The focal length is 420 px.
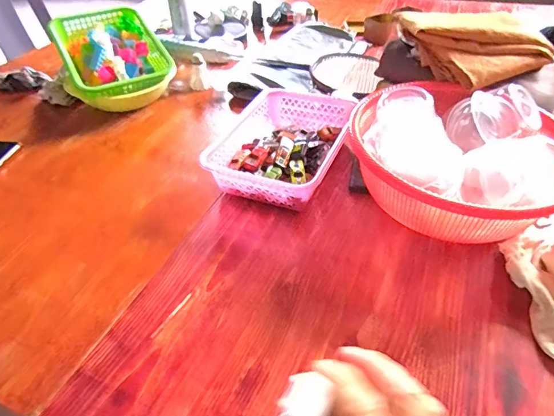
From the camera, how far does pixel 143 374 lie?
0.504 meters

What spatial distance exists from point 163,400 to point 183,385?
26mm

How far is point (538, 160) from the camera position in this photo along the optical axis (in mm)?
580

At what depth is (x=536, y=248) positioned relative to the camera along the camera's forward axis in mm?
593

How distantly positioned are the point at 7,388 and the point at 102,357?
4.54 inches

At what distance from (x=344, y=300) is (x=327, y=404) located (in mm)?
365

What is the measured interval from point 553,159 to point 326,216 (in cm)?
34.2

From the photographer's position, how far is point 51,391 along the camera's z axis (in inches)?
19.86

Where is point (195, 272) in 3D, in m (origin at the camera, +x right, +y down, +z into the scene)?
(-0.121, 0.096, 0.620)

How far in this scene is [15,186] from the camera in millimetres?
832

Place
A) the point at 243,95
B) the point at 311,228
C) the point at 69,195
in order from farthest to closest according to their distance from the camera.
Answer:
the point at 243,95 → the point at 69,195 → the point at 311,228

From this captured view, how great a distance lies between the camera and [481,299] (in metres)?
0.555

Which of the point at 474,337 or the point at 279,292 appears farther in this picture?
the point at 279,292

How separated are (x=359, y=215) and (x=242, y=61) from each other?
0.703 meters

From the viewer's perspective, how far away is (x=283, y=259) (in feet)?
2.076

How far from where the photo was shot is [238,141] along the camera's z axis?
78.8cm

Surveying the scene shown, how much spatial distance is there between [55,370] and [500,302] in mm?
582

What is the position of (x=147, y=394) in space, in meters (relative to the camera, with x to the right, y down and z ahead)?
(-0.149, 0.215, 0.486)

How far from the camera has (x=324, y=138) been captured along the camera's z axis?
2.674ft

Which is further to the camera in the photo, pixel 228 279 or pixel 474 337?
pixel 228 279

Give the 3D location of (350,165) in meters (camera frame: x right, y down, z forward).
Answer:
(0.139, -0.080, 0.780)

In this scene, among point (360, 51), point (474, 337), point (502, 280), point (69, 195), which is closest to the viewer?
point (474, 337)

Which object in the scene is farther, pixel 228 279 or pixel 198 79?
pixel 198 79
